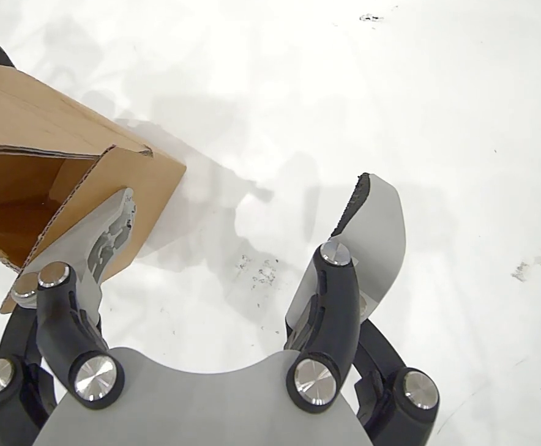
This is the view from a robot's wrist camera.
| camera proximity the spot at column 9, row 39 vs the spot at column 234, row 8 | spot at column 234, row 8 |
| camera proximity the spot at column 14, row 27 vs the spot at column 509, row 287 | spot at column 509, row 287 |
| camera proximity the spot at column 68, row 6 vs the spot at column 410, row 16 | spot at column 410, row 16 |
